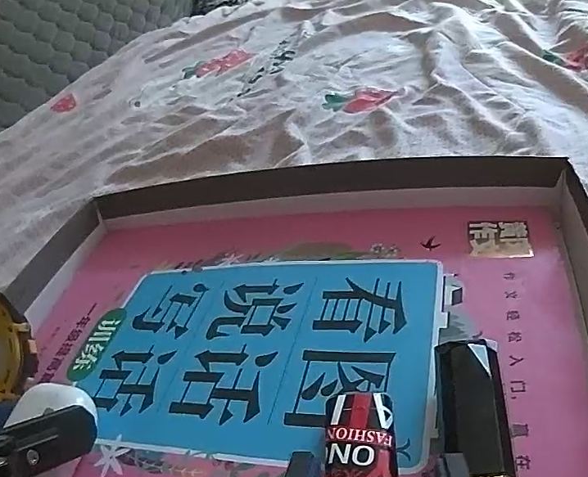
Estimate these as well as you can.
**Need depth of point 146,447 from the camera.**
Seen from the camera, point 146,447 lies at a depth of 0.182 m.

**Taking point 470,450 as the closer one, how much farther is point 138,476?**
Behind point 470,450, at a greater camera distance, sits point 138,476, by 0.047 m.

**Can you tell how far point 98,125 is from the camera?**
The estimated depth of point 98,125 from the camera is 0.569 m.

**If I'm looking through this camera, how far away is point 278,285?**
Seen from the camera, point 278,285 lies at a depth of 0.249 m.

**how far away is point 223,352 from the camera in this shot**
The depth of point 223,352 is 0.218 m.

